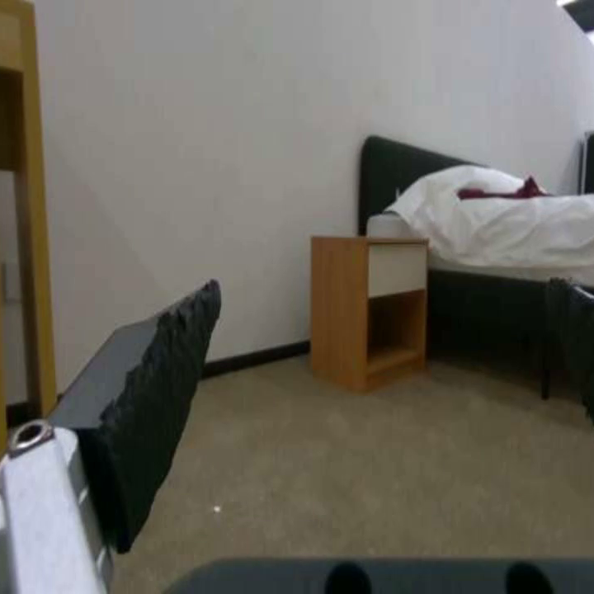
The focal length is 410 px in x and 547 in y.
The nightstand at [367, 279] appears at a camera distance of 1.47 m.
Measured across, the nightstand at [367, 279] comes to 0.50 m.
